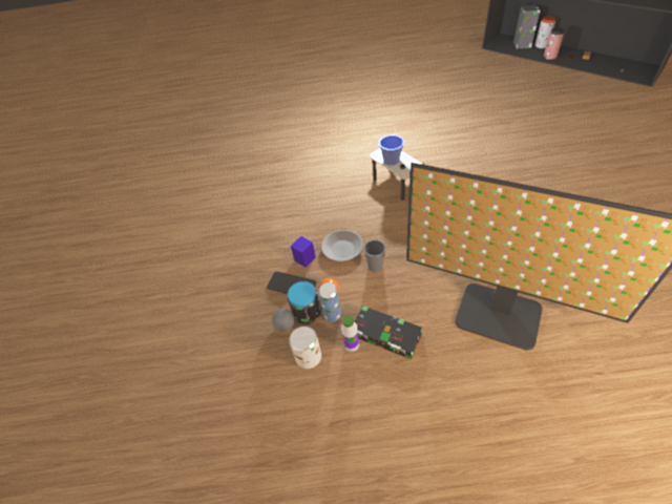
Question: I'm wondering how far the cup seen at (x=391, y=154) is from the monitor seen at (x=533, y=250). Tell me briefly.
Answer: Looks like 67 centimetres.

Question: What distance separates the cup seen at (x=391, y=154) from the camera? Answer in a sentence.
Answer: The cup seen at (x=391, y=154) sits about 151 centimetres away.

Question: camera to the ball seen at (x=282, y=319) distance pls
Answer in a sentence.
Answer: The ball seen at (x=282, y=319) sits about 124 centimetres away.

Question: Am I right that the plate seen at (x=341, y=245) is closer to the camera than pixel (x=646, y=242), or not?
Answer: no

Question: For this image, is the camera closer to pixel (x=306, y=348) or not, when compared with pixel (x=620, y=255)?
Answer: no

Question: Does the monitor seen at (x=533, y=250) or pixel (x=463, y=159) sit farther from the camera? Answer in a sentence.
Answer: Pixel (x=463, y=159) is further.

